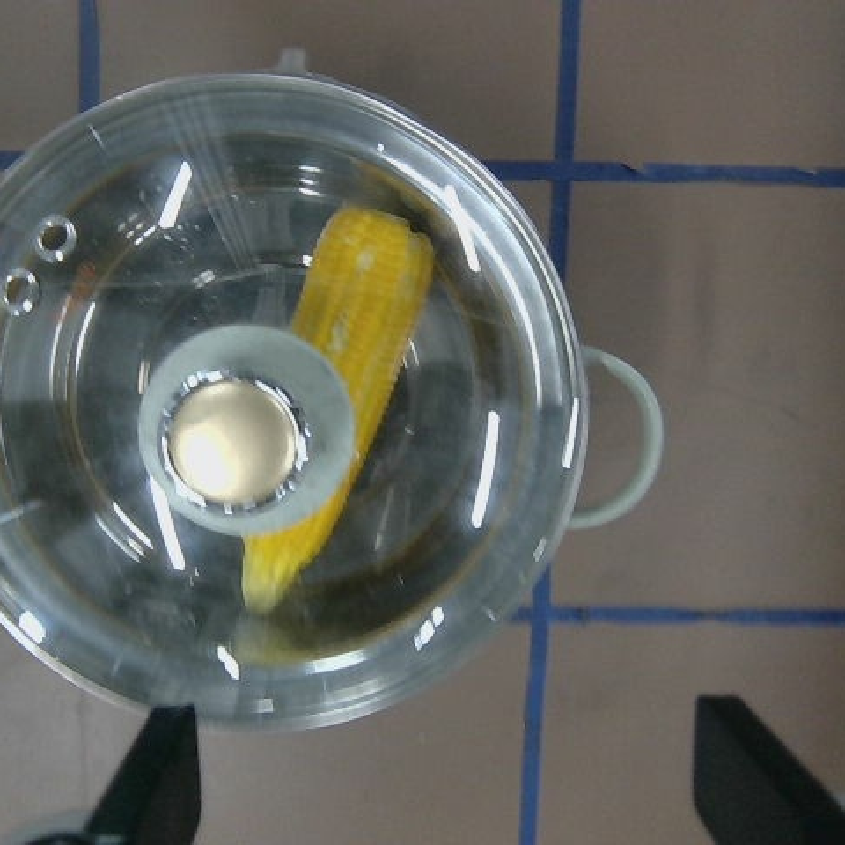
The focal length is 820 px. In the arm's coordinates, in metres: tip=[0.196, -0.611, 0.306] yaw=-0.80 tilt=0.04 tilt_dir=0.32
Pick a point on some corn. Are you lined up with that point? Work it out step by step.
Corn: at (363, 298)
Where the gripper would land: (399, 508)
Gap right in the image ~ -0.013 m
Gap up in the image ~ 0.097 m
Image right, in the arm's axes = (cos(yaw), sin(yaw)) = (cos(-0.80), sin(-0.80)) = (0.697, -0.717)
Image up, in the arm's axes = (-sin(yaw), cos(yaw)) = (0.717, 0.697)
Move = gap right * image right + gap up * image up = -0.013 * (0.697, -0.717) + 0.097 * (0.717, 0.697) = (0.060, 0.077) m
Target = tip + move = (0.196, -0.611) + (0.060, 0.077) = (0.256, -0.534) m
Length of the move = sqrt(0.060**2 + 0.077**2) = 0.098 m
Lined up (within 0.02 m)? 0.098 >= 0.02, so no
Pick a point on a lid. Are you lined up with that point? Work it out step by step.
Lid: at (254, 412)
Where the gripper would land: (399, 508)
Gap right in the image ~ -0.049 m
Gap up in the image ~ 0.054 m
Image right, in the arm's axes = (cos(yaw), sin(yaw)) = (cos(-0.80), sin(-0.80)) = (0.697, -0.717)
Image up, in the arm's axes = (-sin(yaw), cos(yaw)) = (0.717, 0.697)
Move = gap right * image right + gap up * image up = -0.049 * (0.697, -0.717) + 0.054 * (0.717, 0.697) = (0.005, 0.073) m
Target = tip + move = (0.196, -0.611) + (0.005, 0.073) = (0.201, -0.538) m
Length of the move = sqrt(0.005**2 + 0.073**2) = 0.073 m
Lined up (within 0.02 m)? 0.073 >= 0.02, so no
